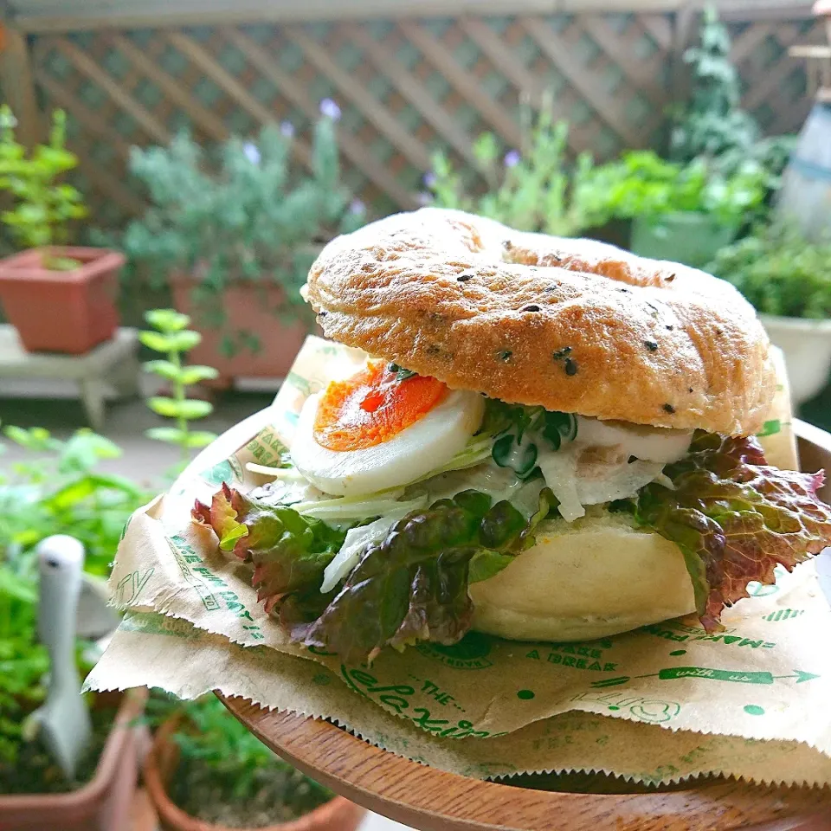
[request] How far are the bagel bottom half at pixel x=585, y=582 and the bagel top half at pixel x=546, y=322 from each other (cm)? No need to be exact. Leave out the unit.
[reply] 6
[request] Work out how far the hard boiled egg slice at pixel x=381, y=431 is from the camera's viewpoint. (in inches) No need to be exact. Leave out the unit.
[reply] 11
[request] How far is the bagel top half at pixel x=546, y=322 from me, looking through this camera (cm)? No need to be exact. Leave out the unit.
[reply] 24
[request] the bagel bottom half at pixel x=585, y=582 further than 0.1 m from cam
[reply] yes
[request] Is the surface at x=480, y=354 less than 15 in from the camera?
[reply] yes
